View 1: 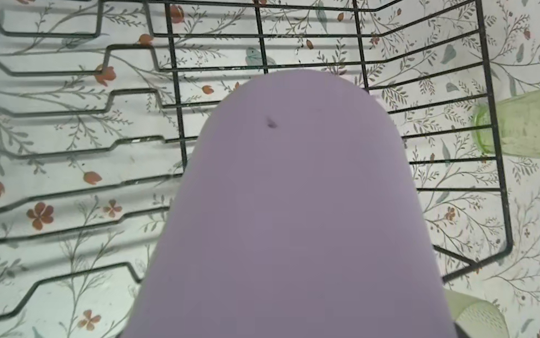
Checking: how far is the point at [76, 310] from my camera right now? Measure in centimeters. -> 28.6 centimeters
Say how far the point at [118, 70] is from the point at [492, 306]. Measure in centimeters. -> 34.6 centimeters
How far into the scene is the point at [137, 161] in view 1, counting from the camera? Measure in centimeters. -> 29.9 centimeters
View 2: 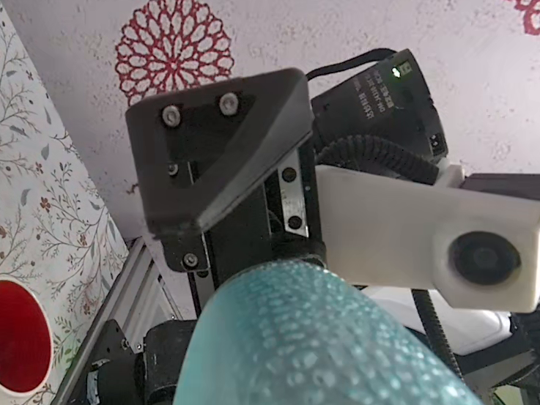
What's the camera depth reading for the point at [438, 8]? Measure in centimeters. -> 69.5 centimeters
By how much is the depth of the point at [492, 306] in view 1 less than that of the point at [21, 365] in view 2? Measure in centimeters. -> 4.4 centimeters
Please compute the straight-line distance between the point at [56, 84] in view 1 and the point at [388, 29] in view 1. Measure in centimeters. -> 32.9 centimeters
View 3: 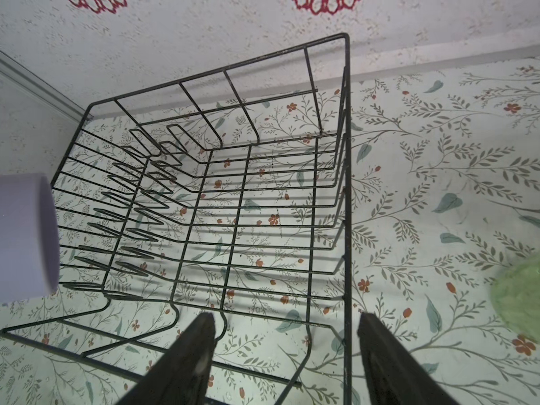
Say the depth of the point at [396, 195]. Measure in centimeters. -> 27.3 centimeters
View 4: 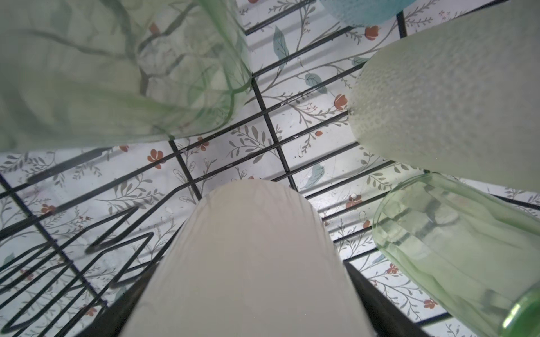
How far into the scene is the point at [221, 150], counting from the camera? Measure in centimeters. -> 17.7 centimeters
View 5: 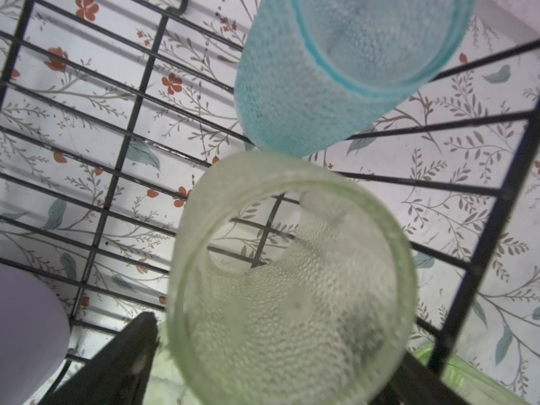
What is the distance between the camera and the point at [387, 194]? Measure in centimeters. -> 20.5 centimeters
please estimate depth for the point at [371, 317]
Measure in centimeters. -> 6.4 centimeters
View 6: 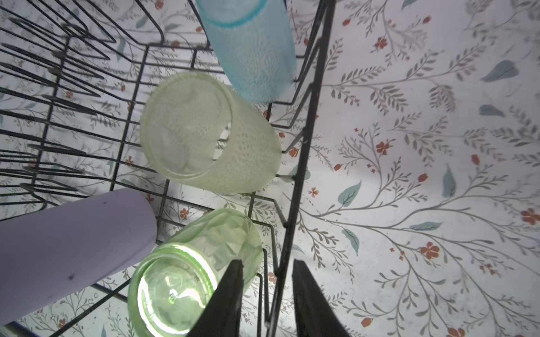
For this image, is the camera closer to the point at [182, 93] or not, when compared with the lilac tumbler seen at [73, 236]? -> yes
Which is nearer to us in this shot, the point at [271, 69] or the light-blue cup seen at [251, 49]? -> the light-blue cup seen at [251, 49]
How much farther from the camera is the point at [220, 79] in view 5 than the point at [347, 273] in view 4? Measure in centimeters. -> 9.3 centimeters
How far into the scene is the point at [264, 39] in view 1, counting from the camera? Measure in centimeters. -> 34.1 centimeters
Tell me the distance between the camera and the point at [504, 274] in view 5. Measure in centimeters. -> 23.7 centimeters
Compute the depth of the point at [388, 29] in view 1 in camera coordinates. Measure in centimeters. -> 40.1 centimeters
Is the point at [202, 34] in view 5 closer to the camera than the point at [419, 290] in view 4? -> yes
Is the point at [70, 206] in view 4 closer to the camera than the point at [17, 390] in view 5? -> no
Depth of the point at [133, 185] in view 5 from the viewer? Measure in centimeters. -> 16.8 centimeters
